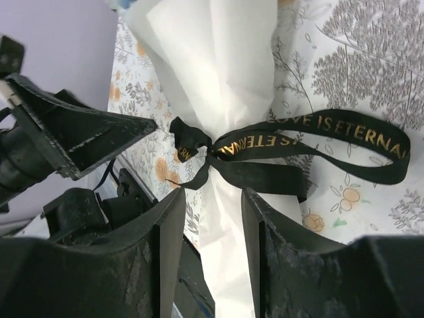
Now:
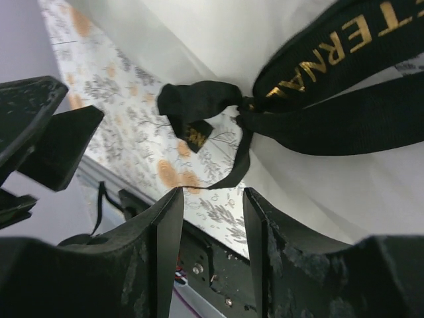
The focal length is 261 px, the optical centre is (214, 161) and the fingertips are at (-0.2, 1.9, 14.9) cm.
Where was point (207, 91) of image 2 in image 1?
[196, 134]
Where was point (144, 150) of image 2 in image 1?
[151, 146]
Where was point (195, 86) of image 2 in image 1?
[191, 128]
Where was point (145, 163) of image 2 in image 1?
[148, 156]
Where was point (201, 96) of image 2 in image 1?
[192, 137]
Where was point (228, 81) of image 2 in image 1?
[208, 134]
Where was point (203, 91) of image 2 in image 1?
[194, 133]
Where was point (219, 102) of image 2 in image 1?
[199, 143]
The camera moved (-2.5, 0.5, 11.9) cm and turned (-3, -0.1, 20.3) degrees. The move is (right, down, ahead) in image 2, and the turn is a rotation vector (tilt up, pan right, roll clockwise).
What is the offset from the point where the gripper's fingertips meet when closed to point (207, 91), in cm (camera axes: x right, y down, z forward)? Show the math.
In image 1: (196, 134)
Lens distortion: small
Without the rotation = (196, 134) rotated by (3, 0.1, -20.3) degrees = (186, 128)
Shift in y = 128 - 91 = 37 px
Pixels from centre = 128 - 161 = -33 px
Depth = (focal length * move down - pixels from centre * move ahead) / shift = (261 * 0.5 - (-33) * 11.9) / 37 = (130.5 - (-392.7)) / 37 = 523.2 / 37 = 14.1 cm
Right of the camera = (x - centre x) * depth / focal length = (207 - 214) * 14.1 / 261 = -0.4 cm
Down from the camera = (y - centre y) * depth / focal length = (91 - 161) * 14.1 / 261 = -3.8 cm
Offset = (right, down, depth) - fingertips = (-0.4, -3.8, 14.1) - (-0.2, 1.9, 14.9) = (-0.2, -5.7, -0.8) cm
Would closing now pinch that exact spot? no
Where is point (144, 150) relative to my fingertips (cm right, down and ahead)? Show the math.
In image 1: (151, 146)
Lens distortion: small
Without the rotation = (151, 146) rotated by (3, 0.1, -20.3) degrees = (148, 155)
Shift in y = 155 - 150 = 5 px, too small to triangulate
Estimated depth ≈ 32.7 cm
Right of the camera ≈ -8.9 cm
Down from the camera ≈ -1.5 cm
Offset = (right, down, depth) - fingertips = (-8.9, -1.5, 32.7) - (-0.2, 1.9, 14.9) = (-8.7, -3.4, 17.8) cm
Would closing now pinch that exact spot? no
